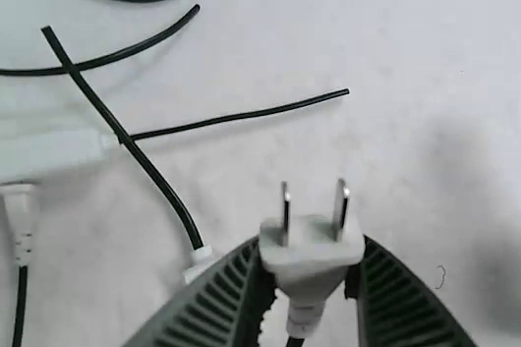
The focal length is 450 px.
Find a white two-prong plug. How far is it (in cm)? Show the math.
Position in the image: (313, 248)
Endpoints: (266, 269), (363, 238)
Size in pixels = √((363 - 266)² + (269 - 238)²) = 102 px
Physical size ≈ 2.7 cm
Depth = focal length · physical size / size in pixels = 450 · 2.7 / 102 = 11.9 cm
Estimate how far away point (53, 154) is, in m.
0.227
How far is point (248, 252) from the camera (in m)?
0.119
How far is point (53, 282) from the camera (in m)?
0.225
